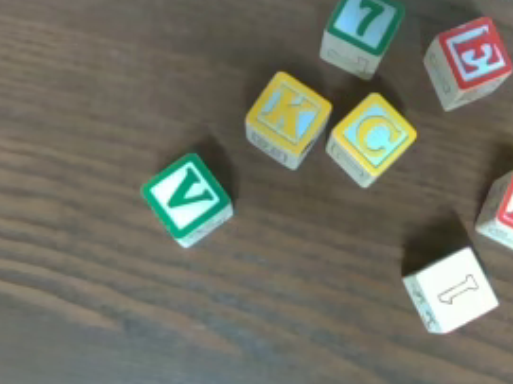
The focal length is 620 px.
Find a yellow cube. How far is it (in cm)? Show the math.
Position in the image: (371, 137)
Opposite edges: (342, 167), (398, 111)
Apparent span = √((398 − 342)² + (167 − 111)²) = 79 px
Actual span ≈ 3.7 cm
Distance = focal length × actual span ÷ apparent span = 620 × 3.7 ÷ 79 = 29.0 cm
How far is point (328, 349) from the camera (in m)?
0.30
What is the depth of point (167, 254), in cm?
30.1
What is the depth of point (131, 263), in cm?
29.9
